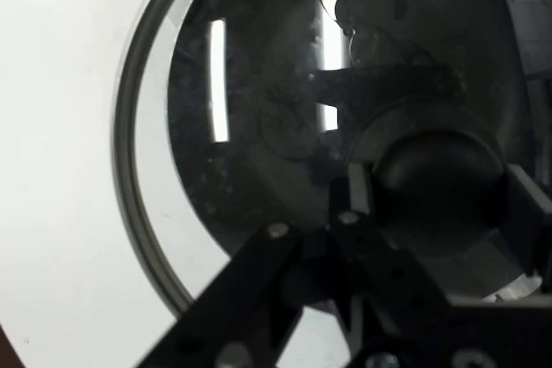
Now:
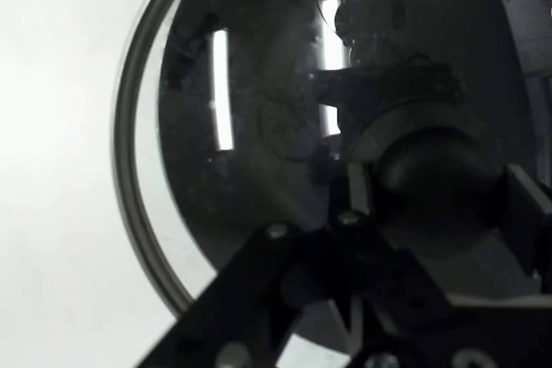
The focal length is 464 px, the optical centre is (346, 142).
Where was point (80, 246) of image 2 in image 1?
[91, 221]
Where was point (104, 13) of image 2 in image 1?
[122, 14]
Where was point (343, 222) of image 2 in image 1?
on the gripper
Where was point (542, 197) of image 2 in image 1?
on the gripper
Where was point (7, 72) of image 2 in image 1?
[34, 63]
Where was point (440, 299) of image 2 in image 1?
on the gripper
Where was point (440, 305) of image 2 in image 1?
on the gripper
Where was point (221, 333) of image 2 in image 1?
on the gripper
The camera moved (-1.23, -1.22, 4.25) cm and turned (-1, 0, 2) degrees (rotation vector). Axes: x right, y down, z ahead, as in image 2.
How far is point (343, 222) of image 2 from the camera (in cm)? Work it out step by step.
In image 1: it moves with the camera, so can't triangulate
Depth ≈ 12.4 cm
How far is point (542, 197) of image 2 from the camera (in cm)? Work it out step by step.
In image 1: it moves with the camera, so can't triangulate
Depth ≈ 14.1 cm
